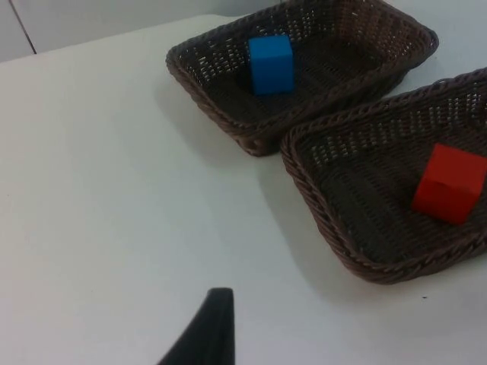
1. How wide is the blue cube at <272, 64>, for grasping purposes? Reply in plain English.
The blue cube at <272, 64> measures 5.1 cm across.
